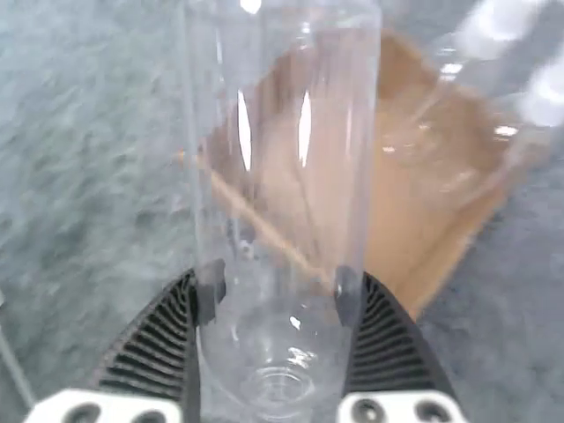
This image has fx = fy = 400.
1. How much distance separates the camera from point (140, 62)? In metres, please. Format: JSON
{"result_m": 0.320}
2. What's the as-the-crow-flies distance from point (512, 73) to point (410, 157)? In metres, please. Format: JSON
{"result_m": 0.128}
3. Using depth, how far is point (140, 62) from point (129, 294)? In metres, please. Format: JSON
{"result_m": 0.186}
